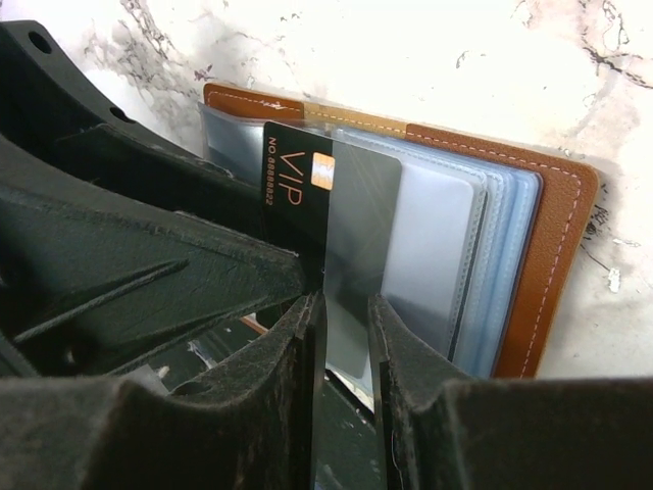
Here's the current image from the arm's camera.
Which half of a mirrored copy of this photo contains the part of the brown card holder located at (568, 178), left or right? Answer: left
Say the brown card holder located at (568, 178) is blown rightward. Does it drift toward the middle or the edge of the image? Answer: the edge
